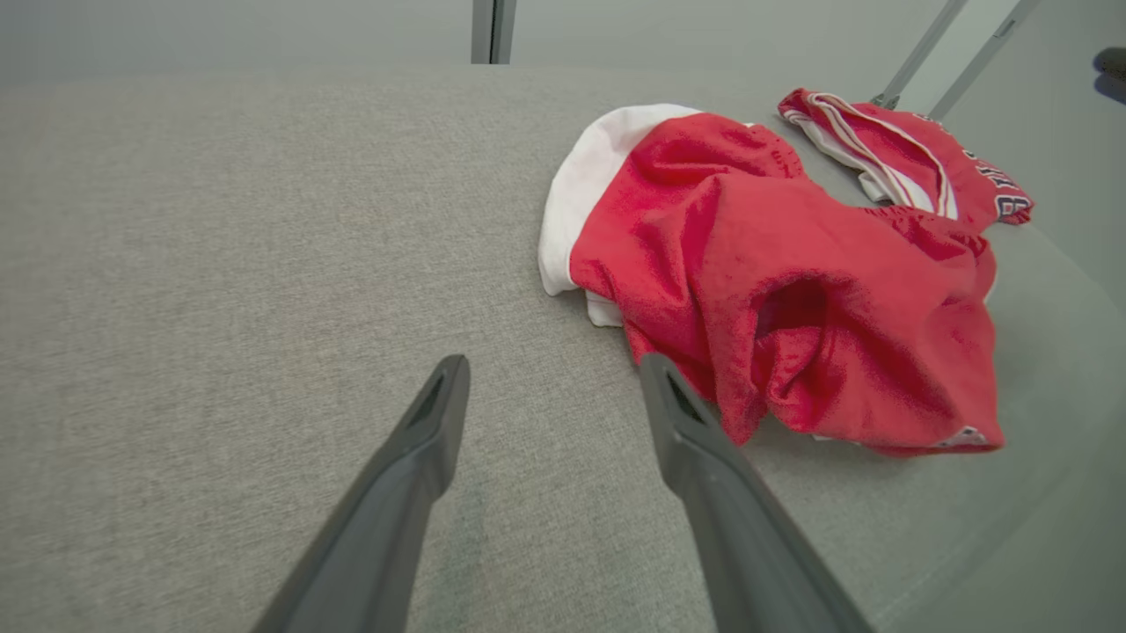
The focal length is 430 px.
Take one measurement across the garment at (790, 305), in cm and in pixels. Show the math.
Real size: about 22.1 cm
Edge pixels: (551, 187), (995, 406)
Size in the image = sqrt((995 - 551)^2 + (406 - 187)^2) = 495 px
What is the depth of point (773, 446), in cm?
19.6
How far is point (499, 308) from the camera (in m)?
0.201
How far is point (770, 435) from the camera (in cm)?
20.0
